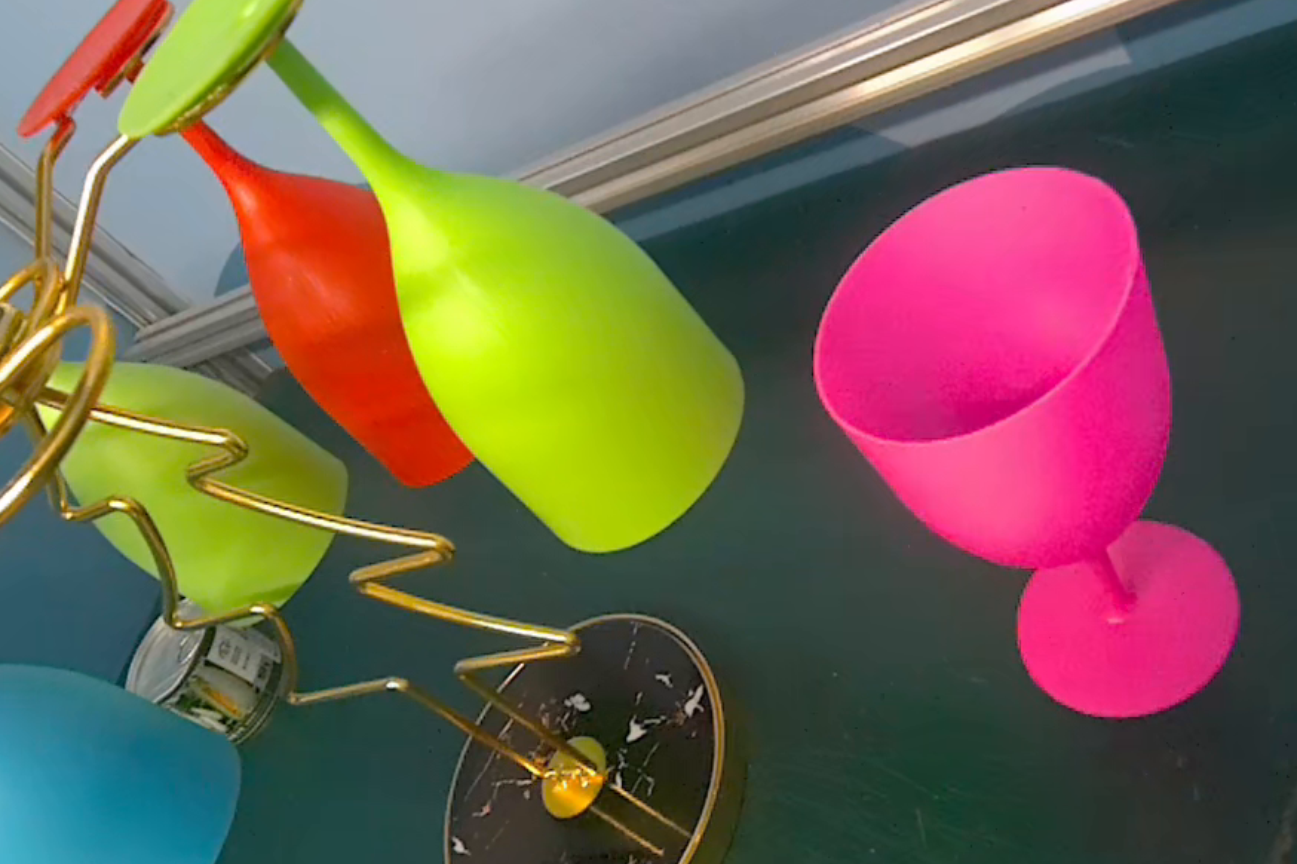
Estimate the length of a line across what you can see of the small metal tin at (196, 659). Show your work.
True span ≈ 9.5 cm
Endpoints: (145, 634), (278, 699)
Apparent span = √((278 - 145)² + (699 - 634)²) = 148 px
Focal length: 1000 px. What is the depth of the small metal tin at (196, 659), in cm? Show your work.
Depth = focal length · true span / apparent span = 1000 · 9.5 / 148 = 64.2 cm
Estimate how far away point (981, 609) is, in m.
0.400
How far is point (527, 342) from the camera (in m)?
0.273
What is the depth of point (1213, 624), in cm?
34.5
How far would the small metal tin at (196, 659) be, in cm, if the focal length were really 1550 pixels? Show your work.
Depth = focal length · true span / apparent span = 1550 · 9.5 / 148 = 99.5 cm
